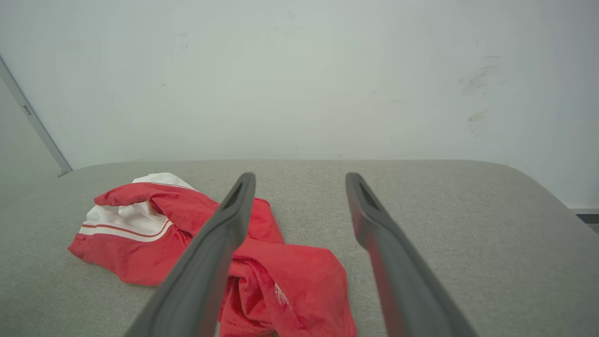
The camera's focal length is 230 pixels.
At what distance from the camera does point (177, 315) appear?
52 millimeters, roughly.
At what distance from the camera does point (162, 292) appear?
56 millimeters, roughly.
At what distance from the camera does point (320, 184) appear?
399 millimeters, roughly.
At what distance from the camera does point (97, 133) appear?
799 millimeters, roughly.
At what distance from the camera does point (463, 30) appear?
483 millimeters, roughly.
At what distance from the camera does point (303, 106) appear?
628 millimeters, roughly.
